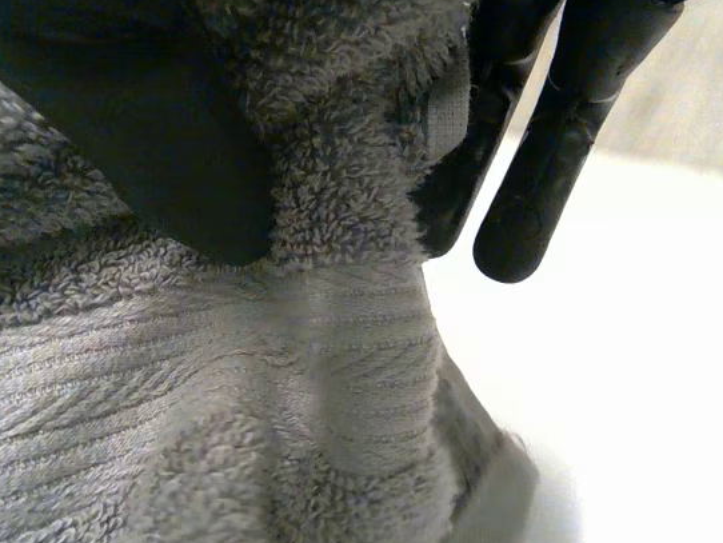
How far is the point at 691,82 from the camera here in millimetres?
546

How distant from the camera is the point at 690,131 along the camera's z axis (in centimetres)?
56.5

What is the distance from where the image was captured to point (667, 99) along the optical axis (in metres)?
0.562

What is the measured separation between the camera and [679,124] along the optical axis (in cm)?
56.7

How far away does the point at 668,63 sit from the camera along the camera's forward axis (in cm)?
54.8

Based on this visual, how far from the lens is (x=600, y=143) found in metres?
0.609
